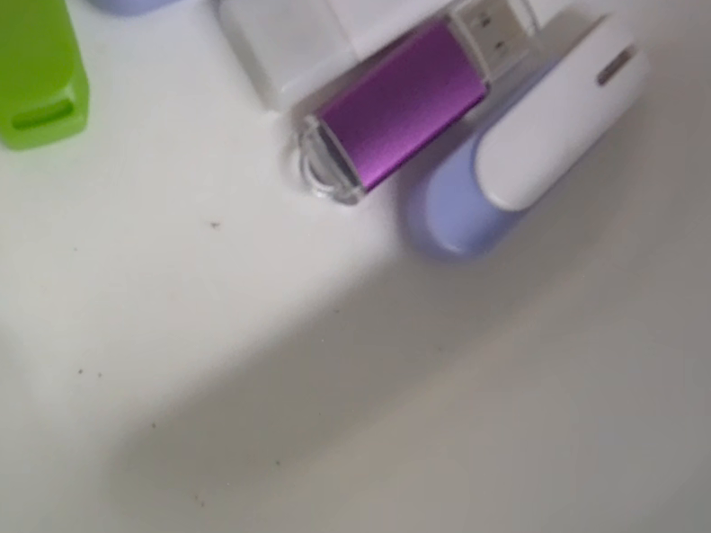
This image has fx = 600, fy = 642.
depth reading for point (226, 140) (centimetres)	11.3
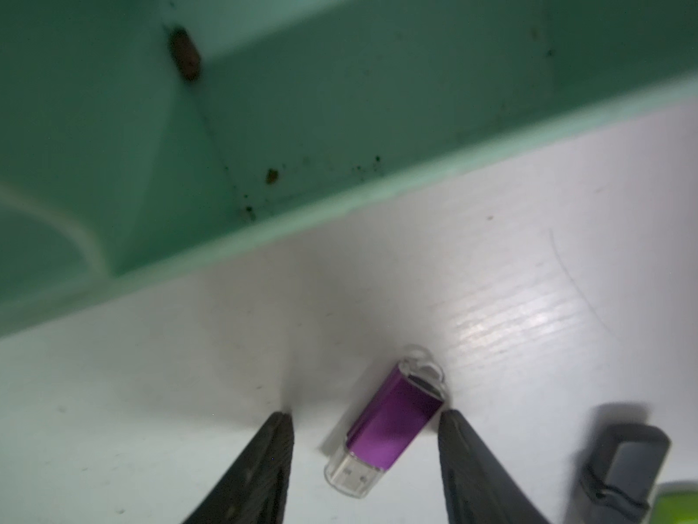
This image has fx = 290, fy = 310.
depth reading for point (643, 213) (centimetres)	6.5
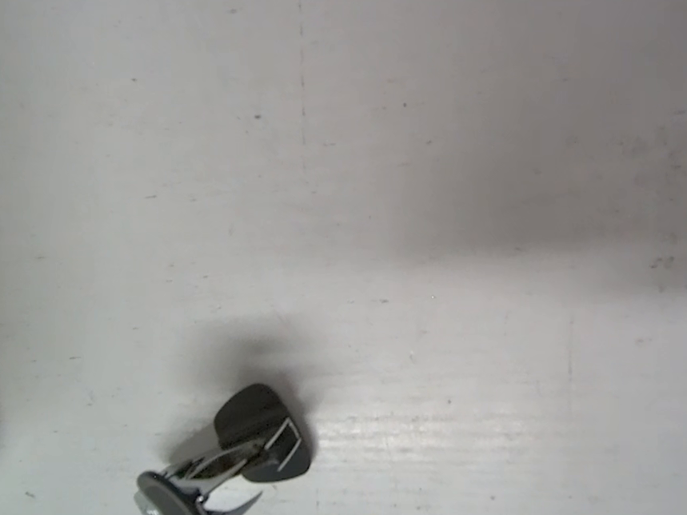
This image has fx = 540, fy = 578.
depth reading for point (449, 87) (centimetres)	13.1
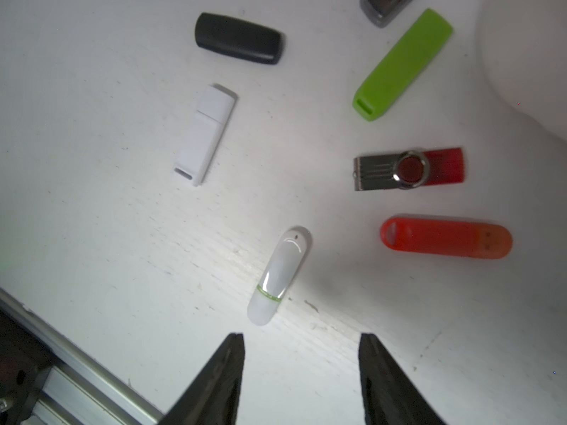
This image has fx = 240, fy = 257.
depth reading for point (320, 233) (centimetres)	13.9
